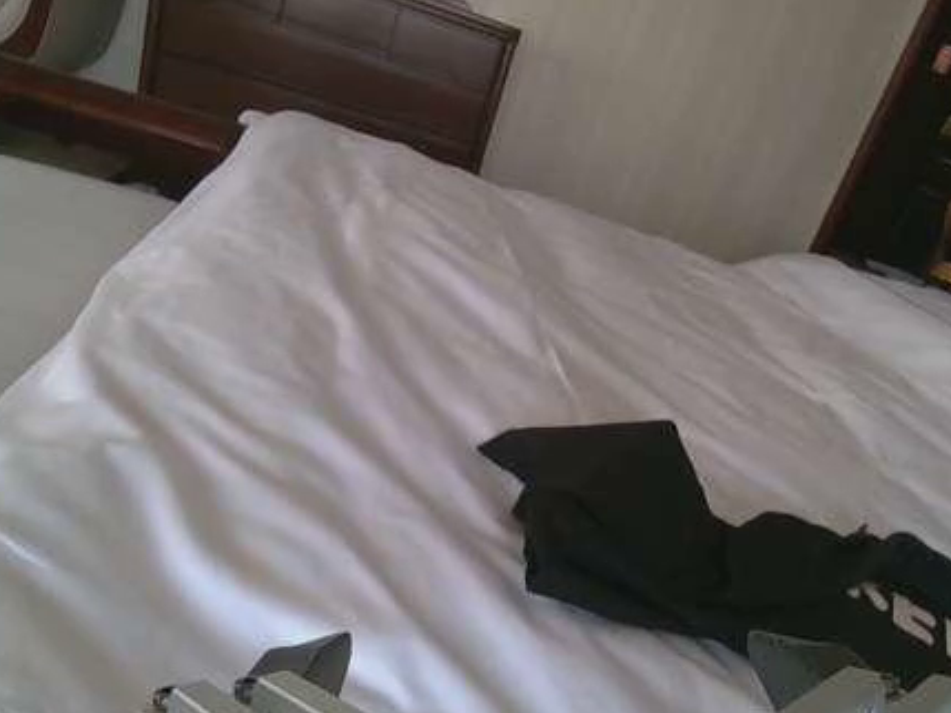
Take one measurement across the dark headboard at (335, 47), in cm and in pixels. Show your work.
Physical span: about 112.0 cm
Edge pixels: (150, 1), (499, 88)
Span in the image = sqrt((499 - 150)^2 + (88 - 1)^2) = 360 px
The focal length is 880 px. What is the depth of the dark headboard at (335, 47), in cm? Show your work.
Depth = focal length * physical span / span in the image = 880 * 112.0 / 360 = 273.8 cm
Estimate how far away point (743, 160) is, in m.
3.601
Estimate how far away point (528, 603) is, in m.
0.474
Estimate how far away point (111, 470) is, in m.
0.458
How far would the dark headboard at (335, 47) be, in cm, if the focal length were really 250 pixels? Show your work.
Depth = focal length * physical span / span in the image = 250 * 112.0 / 360 = 77.8 cm
